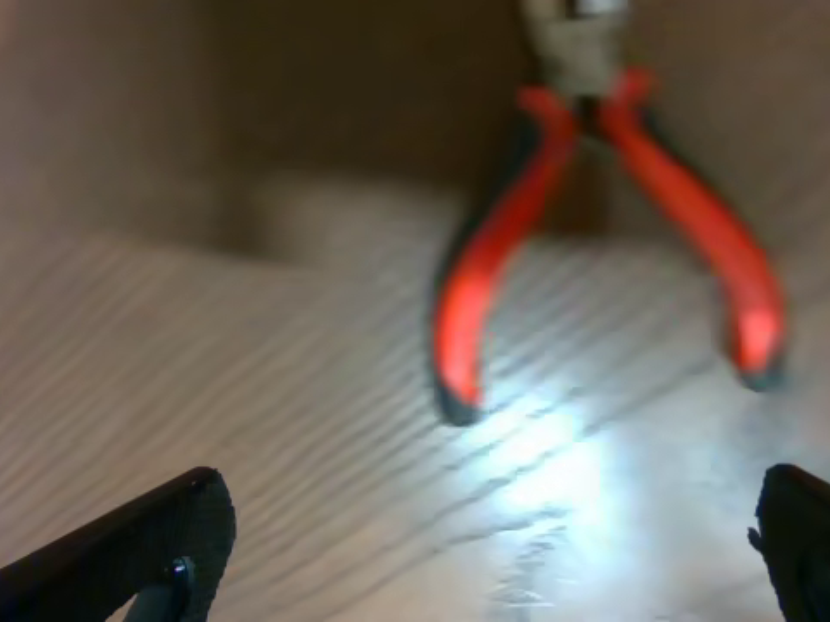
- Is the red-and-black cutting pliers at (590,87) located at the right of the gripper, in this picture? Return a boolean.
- true
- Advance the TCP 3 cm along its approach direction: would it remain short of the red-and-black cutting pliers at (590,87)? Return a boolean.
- true
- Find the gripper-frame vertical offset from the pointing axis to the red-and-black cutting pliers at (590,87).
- up: 6.4 cm
